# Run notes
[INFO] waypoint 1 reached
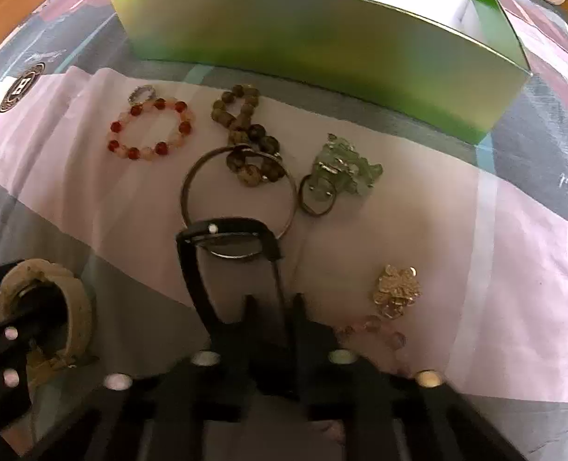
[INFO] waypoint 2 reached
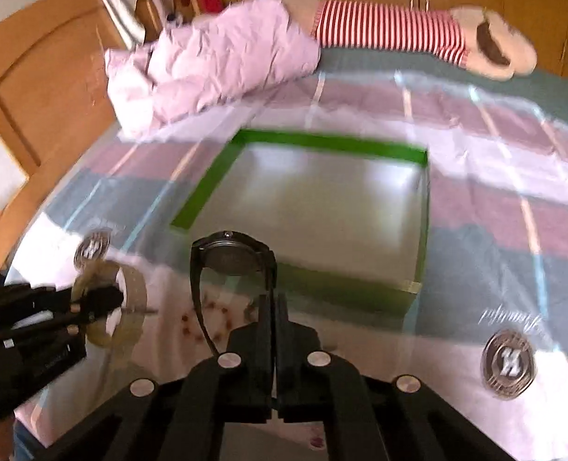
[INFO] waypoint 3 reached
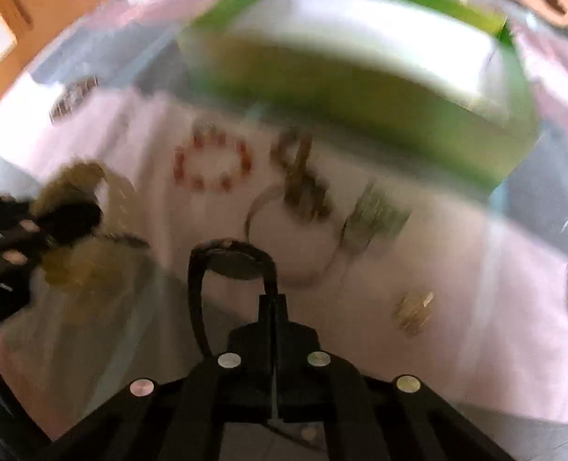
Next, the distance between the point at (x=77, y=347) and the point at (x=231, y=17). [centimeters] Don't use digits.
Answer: thirty-two centimetres
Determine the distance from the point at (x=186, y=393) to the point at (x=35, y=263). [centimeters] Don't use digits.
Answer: eight centimetres
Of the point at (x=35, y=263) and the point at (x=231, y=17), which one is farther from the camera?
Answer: the point at (x=231, y=17)
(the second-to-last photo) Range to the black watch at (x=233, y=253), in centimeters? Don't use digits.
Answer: thirteen centimetres
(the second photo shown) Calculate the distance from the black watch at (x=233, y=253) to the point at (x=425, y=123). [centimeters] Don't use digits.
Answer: fifty-one centimetres
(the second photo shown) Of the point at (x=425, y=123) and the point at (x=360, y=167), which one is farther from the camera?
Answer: the point at (x=425, y=123)
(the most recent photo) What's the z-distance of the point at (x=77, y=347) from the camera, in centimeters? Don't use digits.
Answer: sixteen centimetres
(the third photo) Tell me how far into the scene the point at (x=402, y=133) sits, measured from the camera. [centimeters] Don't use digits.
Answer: eighteen centimetres
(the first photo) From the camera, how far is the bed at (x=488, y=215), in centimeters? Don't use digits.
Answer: fourteen centimetres
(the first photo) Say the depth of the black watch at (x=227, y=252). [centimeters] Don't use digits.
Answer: fourteen centimetres
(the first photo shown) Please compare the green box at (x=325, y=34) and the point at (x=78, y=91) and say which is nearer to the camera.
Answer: the green box at (x=325, y=34)
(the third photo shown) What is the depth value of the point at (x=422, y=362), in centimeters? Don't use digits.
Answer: fourteen centimetres
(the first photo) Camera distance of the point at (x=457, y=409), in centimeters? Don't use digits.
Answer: five centimetres
